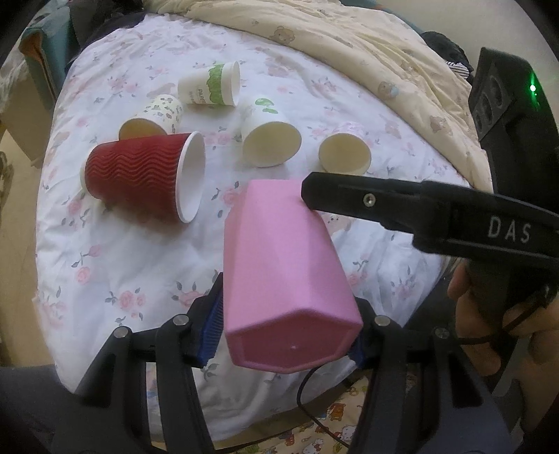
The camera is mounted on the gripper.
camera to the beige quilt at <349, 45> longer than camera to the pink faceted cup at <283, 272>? Yes.
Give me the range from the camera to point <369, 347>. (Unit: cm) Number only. 6.8
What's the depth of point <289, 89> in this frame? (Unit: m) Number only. 0.352
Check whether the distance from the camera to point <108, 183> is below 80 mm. No.
